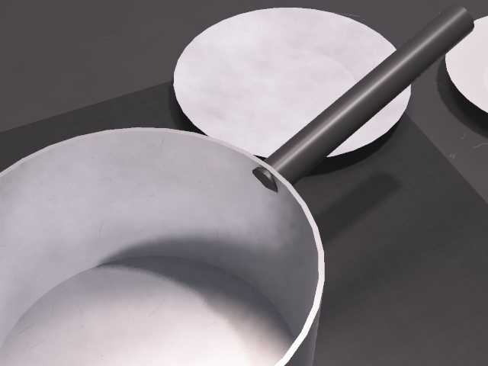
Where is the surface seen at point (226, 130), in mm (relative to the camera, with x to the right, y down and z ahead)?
(-13, -39, 685)

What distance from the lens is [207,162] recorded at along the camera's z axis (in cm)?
54.2

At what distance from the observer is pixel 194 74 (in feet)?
2.397

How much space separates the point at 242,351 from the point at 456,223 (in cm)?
18.4

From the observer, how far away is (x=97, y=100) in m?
0.731

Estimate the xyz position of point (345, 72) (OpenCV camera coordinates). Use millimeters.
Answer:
(83, -91, 747)

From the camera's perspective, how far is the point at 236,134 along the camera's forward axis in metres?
0.683

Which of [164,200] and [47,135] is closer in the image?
[164,200]

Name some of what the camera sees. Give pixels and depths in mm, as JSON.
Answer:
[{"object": "plate", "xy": [279, 76], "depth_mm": 743}]

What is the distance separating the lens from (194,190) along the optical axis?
1.849ft

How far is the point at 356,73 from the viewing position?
74.3cm

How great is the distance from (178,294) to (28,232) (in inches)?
4.14

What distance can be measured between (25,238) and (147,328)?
9.4cm

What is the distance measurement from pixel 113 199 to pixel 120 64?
0.222 m

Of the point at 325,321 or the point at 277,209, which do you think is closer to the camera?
the point at 277,209

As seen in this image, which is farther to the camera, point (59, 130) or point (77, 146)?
point (59, 130)

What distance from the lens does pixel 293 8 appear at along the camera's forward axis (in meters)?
0.786

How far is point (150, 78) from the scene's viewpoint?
0.749m
